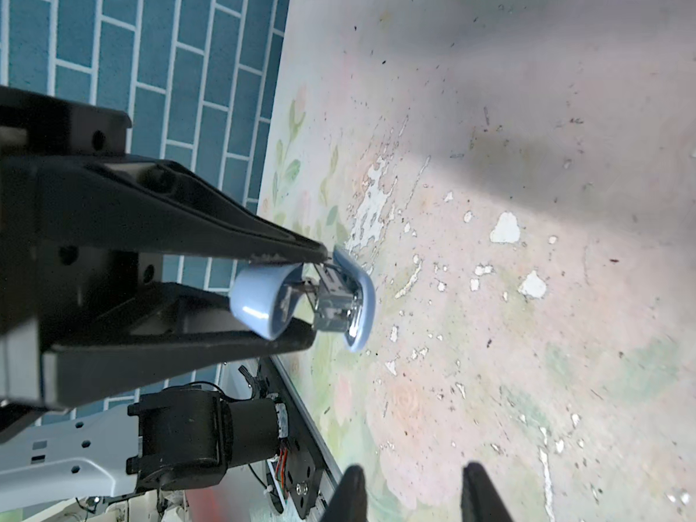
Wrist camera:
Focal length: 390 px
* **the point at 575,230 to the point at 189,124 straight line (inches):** 23.1
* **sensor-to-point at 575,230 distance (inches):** 7.0
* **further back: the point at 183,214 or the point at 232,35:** point at 232,35
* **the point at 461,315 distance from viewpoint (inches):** 9.5
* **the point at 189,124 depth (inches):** 24.5
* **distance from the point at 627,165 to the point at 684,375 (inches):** 3.3
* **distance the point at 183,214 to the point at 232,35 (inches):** 23.1
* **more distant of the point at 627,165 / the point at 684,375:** point at 627,165
